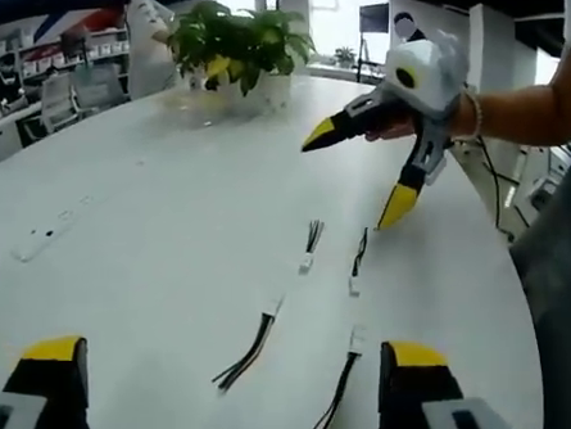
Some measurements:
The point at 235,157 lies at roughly 44.6 cm from the camera.
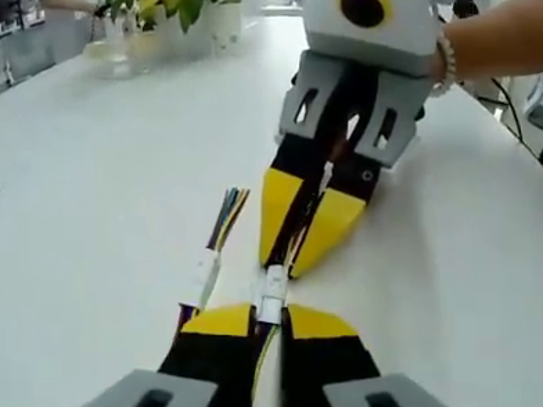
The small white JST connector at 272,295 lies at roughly 13.5 cm from the camera.
